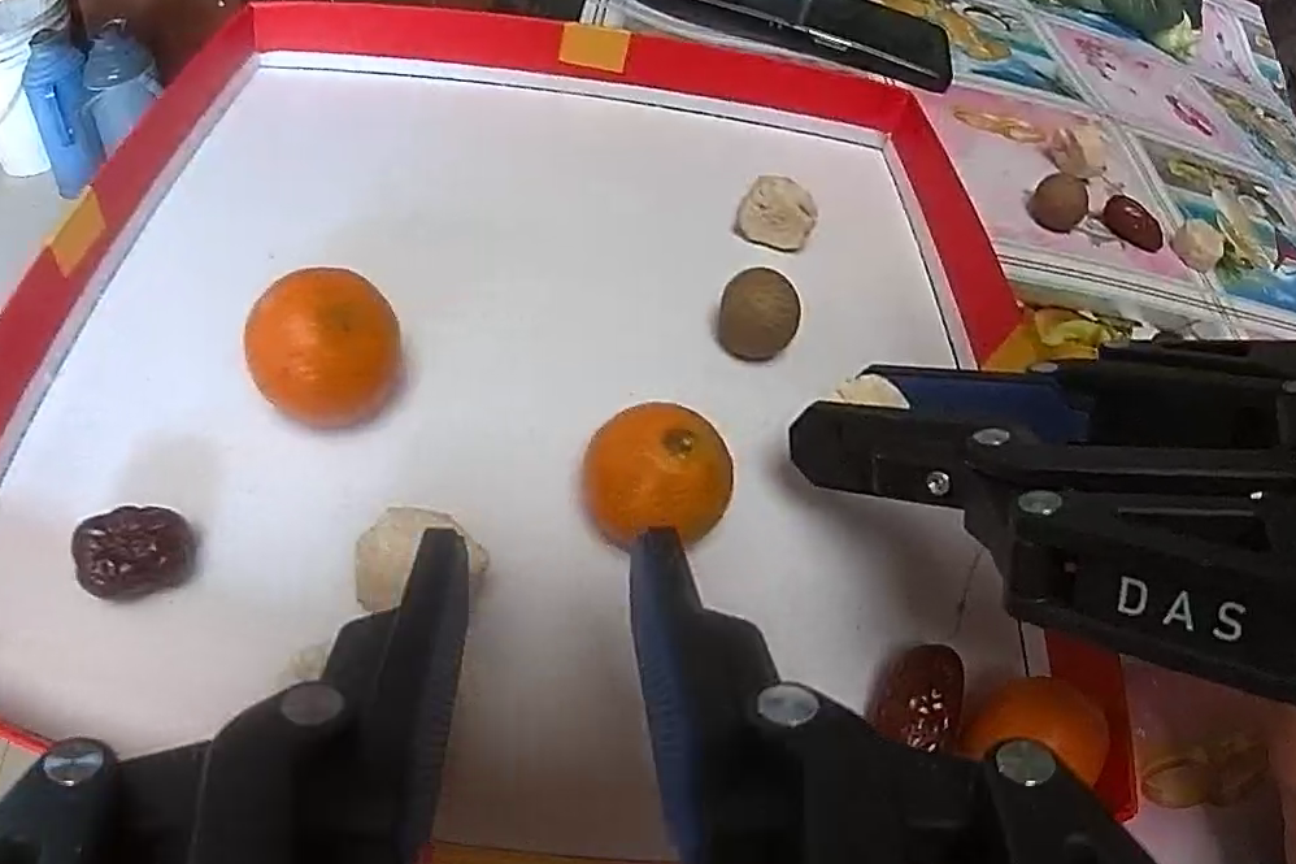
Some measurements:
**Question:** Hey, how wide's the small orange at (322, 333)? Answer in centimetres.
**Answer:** I'd say 3.4 centimetres.

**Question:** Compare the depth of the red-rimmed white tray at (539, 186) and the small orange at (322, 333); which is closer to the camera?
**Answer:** The small orange.

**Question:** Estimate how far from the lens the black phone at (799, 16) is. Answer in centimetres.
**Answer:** I'd estimate 36.2 centimetres.

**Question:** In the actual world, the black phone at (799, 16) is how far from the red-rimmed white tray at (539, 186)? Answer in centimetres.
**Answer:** I'd say 20.6 centimetres.

